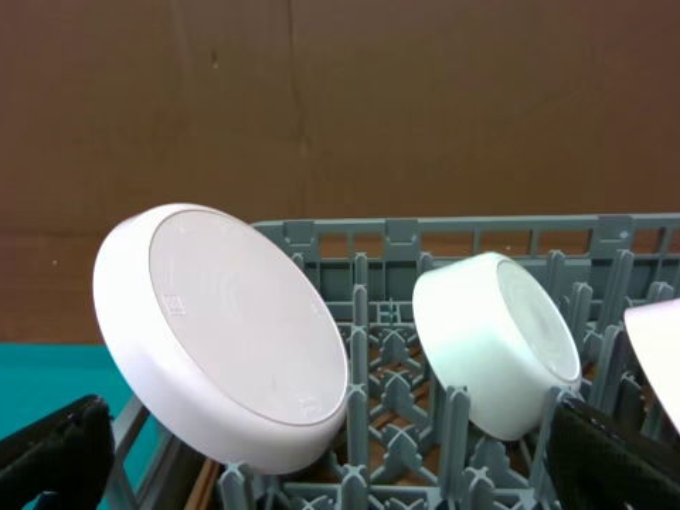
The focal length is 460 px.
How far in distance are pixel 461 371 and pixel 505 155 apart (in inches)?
15.57

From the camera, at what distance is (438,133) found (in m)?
0.570

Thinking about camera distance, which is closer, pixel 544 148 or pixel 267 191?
pixel 544 148

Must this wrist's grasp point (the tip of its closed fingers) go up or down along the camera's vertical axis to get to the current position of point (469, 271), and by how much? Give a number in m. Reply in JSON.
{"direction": "up", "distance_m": 0.025}

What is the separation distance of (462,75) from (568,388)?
0.404 meters

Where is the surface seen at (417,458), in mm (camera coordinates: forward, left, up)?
(280, -47, -124)

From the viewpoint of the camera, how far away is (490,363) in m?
0.246

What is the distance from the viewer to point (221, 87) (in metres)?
0.574

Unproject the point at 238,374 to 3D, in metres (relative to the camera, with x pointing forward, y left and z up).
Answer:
(0.226, 0.050, -0.059)

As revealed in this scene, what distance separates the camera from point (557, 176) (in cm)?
57.6

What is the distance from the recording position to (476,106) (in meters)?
0.551

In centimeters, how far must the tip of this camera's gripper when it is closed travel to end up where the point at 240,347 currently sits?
15.5

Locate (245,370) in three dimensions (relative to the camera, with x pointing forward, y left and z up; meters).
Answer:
(0.232, 0.048, -0.059)

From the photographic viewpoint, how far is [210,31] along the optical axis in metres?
0.548

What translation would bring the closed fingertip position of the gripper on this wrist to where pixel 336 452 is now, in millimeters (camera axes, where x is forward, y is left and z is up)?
(203, 0, -94)

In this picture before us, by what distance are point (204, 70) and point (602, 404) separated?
0.542 metres

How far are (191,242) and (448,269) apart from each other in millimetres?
157

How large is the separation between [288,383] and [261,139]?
41.7 centimetres

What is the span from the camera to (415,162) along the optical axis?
1.926ft

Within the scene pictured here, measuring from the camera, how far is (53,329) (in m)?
0.468

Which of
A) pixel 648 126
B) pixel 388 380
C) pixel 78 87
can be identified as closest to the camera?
pixel 388 380

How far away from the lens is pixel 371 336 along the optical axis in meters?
0.414

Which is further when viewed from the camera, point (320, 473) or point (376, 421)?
point (376, 421)

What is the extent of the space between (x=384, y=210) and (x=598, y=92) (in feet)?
0.931

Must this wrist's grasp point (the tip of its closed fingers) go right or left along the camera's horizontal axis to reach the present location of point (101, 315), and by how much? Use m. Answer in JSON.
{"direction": "left", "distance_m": 0.107}

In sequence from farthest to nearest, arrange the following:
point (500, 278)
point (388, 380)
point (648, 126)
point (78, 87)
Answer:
point (78, 87), point (648, 126), point (388, 380), point (500, 278)

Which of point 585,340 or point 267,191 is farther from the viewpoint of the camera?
point 267,191
